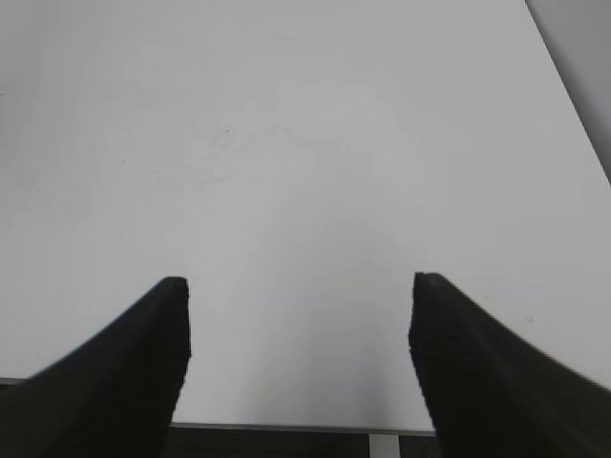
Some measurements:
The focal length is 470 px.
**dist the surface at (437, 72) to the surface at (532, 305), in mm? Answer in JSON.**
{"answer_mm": 296}

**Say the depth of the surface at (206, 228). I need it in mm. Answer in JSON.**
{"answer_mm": 411}

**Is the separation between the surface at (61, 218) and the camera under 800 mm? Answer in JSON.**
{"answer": true}

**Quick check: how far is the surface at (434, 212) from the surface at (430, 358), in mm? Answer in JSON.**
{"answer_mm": 337}

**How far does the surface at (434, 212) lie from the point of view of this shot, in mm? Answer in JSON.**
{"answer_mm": 431}

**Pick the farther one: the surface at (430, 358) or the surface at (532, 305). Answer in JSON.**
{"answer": "surface at (532, 305)"}

